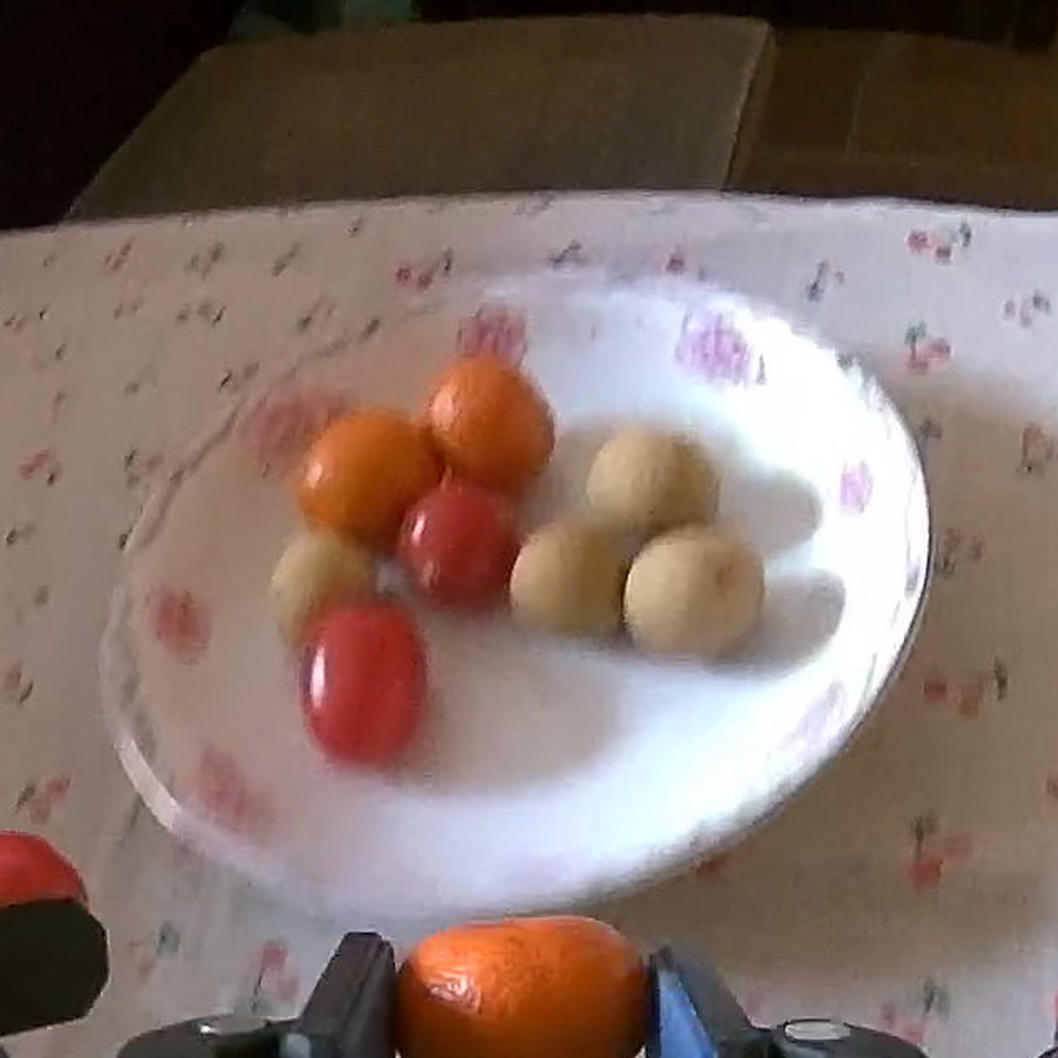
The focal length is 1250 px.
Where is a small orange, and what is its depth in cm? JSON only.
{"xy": [367, 464], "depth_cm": 29.4}
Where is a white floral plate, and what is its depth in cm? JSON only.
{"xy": [563, 774], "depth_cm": 26.5}
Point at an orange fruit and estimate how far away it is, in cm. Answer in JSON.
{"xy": [506, 1016], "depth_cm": 13.1}
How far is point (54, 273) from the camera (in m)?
0.444
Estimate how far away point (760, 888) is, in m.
0.246
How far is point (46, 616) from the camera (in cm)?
33.3
